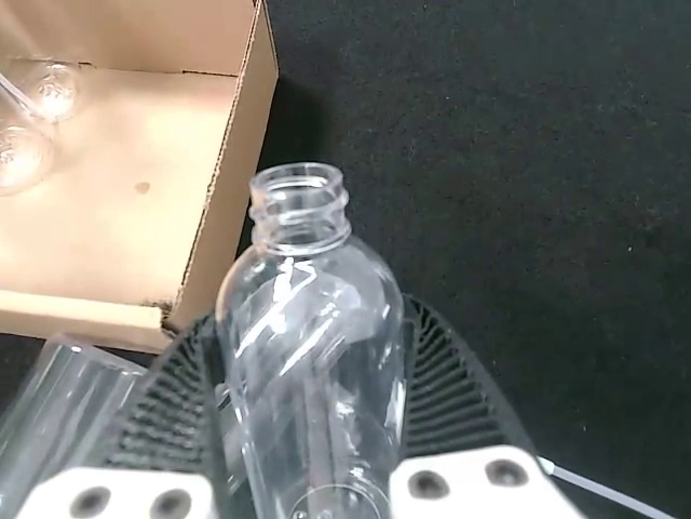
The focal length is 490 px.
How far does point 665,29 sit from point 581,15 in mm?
41

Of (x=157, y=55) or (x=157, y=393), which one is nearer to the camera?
(x=157, y=393)

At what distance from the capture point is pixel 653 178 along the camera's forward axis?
0.212m

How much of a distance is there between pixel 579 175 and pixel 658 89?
63 millimetres

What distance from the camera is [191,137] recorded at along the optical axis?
23.6 centimetres

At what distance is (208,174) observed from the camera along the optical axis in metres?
0.227

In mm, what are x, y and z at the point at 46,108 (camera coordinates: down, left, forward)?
(-73, 145, 244)

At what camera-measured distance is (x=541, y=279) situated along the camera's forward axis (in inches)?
7.80

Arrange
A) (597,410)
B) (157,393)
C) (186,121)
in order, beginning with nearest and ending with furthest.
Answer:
(157,393) < (597,410) < (186,121)

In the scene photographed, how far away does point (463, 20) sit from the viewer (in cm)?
25.3

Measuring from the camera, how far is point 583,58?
23.8 centimetres

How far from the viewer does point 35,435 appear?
0.572 feet

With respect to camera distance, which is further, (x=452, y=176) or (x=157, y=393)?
(x=452, y=176)

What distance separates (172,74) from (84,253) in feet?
0.334

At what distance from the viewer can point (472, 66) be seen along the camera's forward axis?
0.241 metres

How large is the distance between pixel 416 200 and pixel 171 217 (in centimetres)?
10.9

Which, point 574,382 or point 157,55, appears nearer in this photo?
point 574,382

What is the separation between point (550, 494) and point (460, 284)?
12.9cm

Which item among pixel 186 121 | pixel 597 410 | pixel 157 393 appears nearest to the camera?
pixel 157 393

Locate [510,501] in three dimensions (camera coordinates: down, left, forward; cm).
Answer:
(3.6, -2.5, 7.3)

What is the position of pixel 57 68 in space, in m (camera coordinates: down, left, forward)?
(-0.096, 0.145, 0.253)

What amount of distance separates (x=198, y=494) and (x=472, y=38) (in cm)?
24.2

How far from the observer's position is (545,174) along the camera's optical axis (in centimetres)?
21.6
